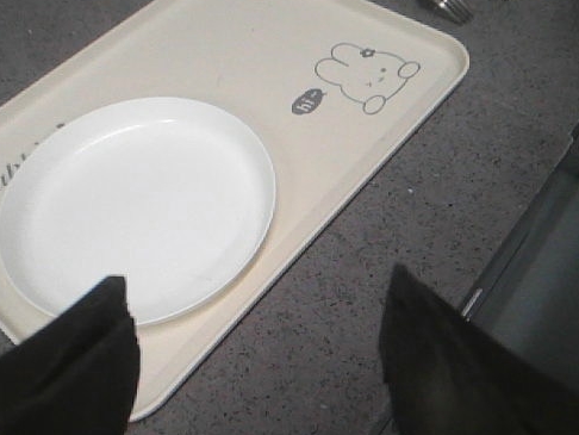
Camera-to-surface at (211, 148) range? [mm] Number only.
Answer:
420
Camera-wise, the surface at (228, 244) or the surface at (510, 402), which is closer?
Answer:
surface at (510, 402)
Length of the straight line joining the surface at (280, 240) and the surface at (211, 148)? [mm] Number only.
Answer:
92
